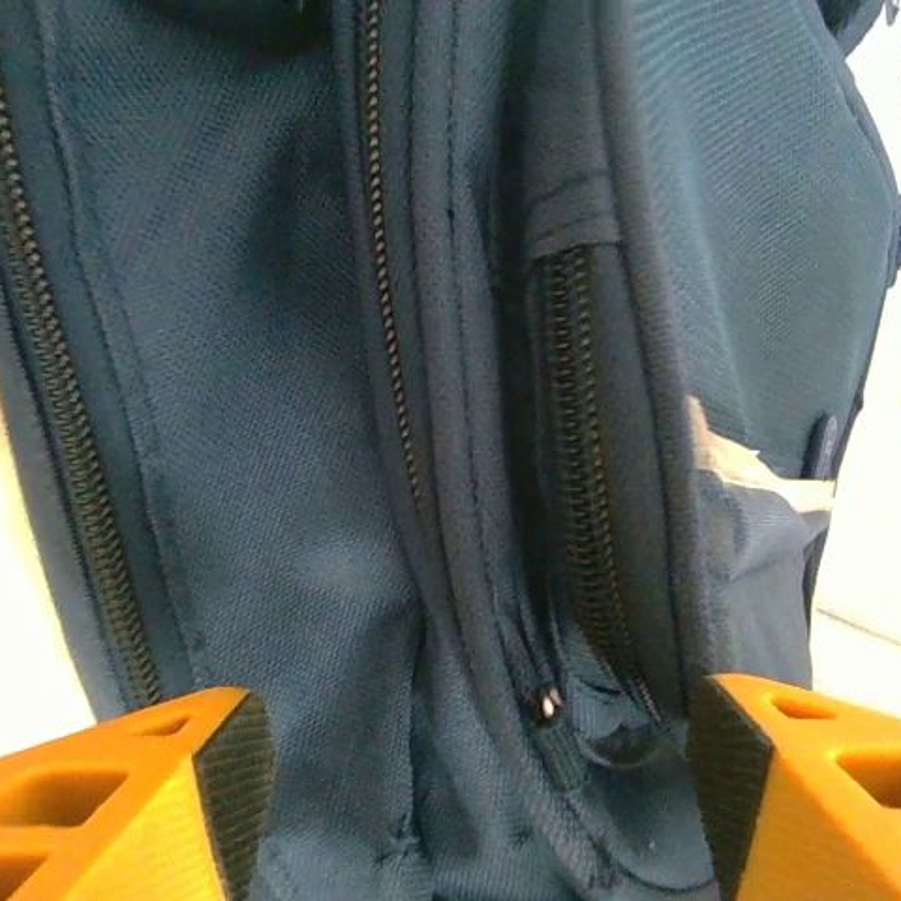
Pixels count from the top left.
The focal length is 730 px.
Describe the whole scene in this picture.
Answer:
A dark blue fabric bag with several long zippers fills most of the view. Two orange gripper fingers with dark ridged pads reach in from the bottom corners, and the background at the edges is bright and washed out.
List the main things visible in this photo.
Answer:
Dark blue zippered bag, two orange gripper fingers
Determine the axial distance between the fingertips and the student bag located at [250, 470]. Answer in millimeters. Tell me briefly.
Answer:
Roughly 35 millimetres ahead of the tips.
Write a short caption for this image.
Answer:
A gripper's view up close of a dark blue bag with several zippers.
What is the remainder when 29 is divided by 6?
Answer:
The remainder is 5, because 6 times 4 is 24 and 29 minus 24 is 5.
